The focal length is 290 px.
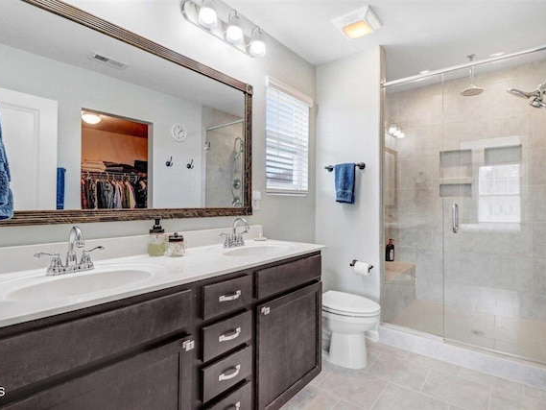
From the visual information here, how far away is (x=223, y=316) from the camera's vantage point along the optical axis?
1.26 meters

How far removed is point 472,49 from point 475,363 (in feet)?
8.26

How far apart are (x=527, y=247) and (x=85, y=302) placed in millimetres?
3045

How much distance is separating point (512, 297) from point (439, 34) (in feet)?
7.50

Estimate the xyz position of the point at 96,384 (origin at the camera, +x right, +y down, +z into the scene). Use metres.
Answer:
(-0.52, 0.52, 0.87)

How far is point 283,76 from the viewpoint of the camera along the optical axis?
2477 mm

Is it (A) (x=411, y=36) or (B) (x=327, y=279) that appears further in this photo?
(B) (x=327, y=279)

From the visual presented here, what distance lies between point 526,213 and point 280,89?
87.9 inches

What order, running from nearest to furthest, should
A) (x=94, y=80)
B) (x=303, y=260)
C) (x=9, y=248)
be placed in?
(x=9, y=248), (x=94, y=80), (x=303, y=260)

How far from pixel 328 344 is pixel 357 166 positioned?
58.8 inches

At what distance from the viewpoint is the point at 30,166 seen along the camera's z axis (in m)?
1.22

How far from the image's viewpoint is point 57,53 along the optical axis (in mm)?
1297

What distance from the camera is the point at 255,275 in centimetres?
141

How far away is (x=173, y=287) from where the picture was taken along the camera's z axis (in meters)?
1.08

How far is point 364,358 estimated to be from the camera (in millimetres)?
2080

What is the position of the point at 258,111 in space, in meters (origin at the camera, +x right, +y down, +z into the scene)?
(-0.11, -0.71, 2.24)

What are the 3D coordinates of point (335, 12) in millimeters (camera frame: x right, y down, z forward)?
(437, -1346, 2049)

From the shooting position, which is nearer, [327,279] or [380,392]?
[380,392]

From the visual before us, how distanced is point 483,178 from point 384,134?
3.07 ft

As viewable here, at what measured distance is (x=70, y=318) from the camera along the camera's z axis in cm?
84

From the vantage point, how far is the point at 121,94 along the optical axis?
4.90 ft

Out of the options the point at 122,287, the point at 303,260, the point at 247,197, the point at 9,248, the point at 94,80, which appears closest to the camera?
the point at 122,287

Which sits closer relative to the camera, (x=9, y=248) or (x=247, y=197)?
(x=9, y=248)
